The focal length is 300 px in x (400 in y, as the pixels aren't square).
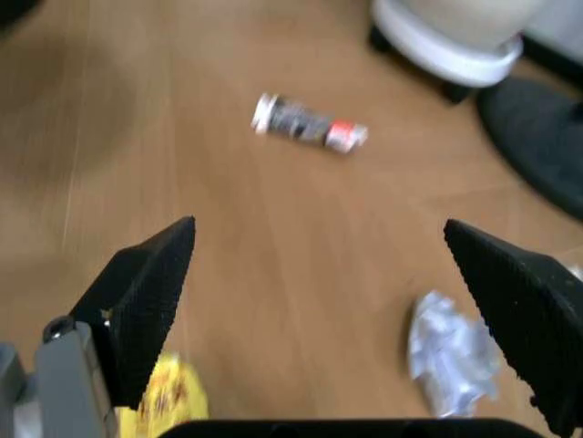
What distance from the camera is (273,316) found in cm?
40.6

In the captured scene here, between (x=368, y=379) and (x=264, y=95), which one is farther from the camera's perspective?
(x=264, y=95)

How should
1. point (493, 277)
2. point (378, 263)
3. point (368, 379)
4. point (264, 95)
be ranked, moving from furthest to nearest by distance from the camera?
point (264, 95)
point (378, 263)
point (368, 379)
point (493, 277)

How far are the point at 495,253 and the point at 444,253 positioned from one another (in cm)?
48.9

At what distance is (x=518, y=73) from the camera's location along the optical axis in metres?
0.998

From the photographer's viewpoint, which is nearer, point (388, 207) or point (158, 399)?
point (158, 399)

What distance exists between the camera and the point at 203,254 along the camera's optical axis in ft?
1.408

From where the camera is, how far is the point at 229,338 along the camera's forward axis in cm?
38.0

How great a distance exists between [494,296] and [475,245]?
1.3cm

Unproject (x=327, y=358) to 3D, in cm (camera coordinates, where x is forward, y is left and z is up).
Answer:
(39.3, -5.3, -13.7)

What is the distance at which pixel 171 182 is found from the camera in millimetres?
479

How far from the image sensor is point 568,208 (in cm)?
63.6

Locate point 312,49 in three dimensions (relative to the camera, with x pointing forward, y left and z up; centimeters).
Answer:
(77.9, -6.8, 34.0)

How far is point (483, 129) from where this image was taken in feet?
2.491

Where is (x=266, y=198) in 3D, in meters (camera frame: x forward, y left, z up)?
(0.503, 0.036, 0.029)

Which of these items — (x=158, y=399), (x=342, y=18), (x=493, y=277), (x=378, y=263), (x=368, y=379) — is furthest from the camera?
(x=342, y=18)

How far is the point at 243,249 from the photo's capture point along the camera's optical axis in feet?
1.467

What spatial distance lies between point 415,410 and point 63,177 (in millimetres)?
563

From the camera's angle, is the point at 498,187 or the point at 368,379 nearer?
the point at 368,379

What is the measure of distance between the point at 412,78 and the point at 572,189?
0.410 m

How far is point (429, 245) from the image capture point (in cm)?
52.6

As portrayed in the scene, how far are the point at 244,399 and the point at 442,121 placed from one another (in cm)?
68.0

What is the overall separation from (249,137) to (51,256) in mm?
336
